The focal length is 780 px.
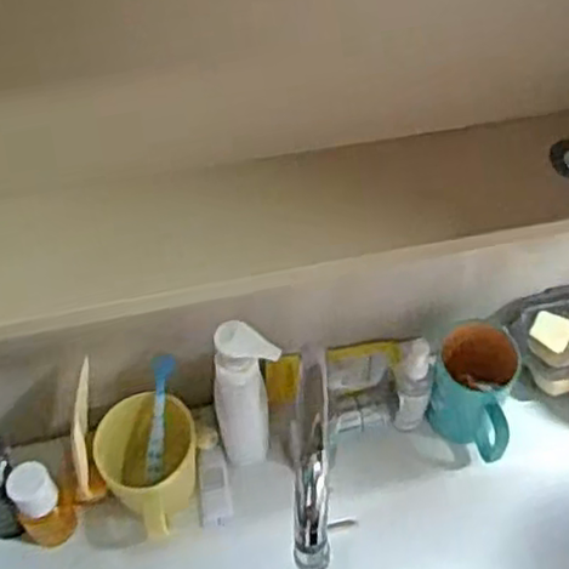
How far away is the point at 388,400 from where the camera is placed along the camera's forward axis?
773 millimetres

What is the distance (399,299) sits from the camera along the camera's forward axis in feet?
2.75

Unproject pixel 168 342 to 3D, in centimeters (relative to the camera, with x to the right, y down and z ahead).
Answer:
(-11.0, 5.0, 81.9)

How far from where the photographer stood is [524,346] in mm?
817

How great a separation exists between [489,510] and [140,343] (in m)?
0.41

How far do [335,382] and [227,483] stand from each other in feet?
0.48

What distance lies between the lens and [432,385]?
2.608 feet

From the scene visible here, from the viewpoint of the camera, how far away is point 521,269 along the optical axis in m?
0.84

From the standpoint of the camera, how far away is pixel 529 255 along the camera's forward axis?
33.53 inches

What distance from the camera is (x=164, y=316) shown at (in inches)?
32.15

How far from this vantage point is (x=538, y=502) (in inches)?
33.43

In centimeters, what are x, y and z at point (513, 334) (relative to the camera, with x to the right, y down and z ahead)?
(24.1, 4.8, 81.5)

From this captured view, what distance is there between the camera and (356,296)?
0.83 metres

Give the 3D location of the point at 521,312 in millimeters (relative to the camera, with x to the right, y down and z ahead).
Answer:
(256, 27, 837)

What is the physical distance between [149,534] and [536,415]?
0.41 metres

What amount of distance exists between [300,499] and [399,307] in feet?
0.99

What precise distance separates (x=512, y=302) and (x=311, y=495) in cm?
36.0
